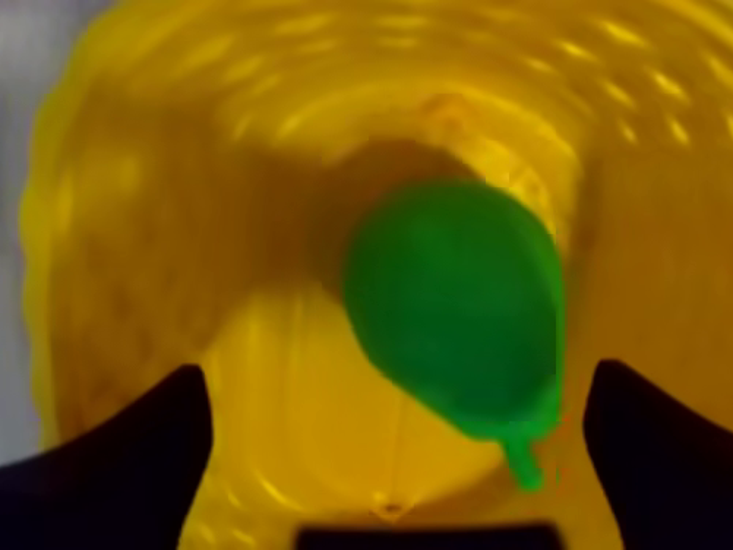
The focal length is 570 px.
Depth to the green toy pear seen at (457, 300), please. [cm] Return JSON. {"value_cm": 16.8}
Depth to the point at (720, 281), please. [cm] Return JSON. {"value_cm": 15.3}
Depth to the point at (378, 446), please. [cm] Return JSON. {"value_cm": 21.6}
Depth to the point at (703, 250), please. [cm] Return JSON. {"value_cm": 15.8}
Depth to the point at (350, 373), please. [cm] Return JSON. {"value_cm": 20.6}
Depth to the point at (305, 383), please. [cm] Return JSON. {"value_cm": 20.5}
